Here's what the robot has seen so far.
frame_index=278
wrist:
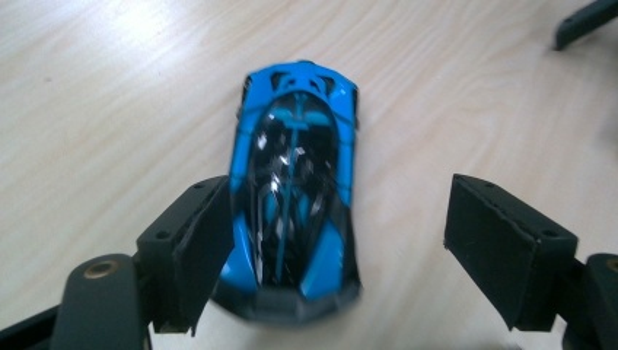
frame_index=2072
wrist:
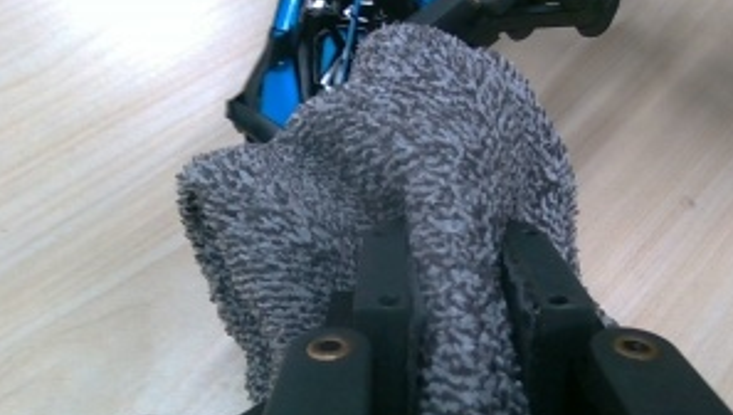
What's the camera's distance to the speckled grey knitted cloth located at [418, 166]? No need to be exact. Around 8 cm.
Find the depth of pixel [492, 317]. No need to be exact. Around 7 cm.
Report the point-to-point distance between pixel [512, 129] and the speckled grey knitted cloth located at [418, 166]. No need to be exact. Around 2 cm.
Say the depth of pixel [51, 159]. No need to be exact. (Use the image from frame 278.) Around 18 cm.
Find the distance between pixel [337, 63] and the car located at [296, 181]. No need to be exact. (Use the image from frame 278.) Around 11 cm.
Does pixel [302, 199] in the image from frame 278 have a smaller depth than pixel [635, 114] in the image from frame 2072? Yes.
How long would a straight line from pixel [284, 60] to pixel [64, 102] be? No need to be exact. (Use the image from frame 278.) Around 14 cm.
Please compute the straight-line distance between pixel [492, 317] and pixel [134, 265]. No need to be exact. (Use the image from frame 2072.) Around 14 cm.
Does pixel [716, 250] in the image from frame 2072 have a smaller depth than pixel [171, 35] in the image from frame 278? Yes.
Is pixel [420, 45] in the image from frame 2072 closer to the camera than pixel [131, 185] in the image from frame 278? Yes.
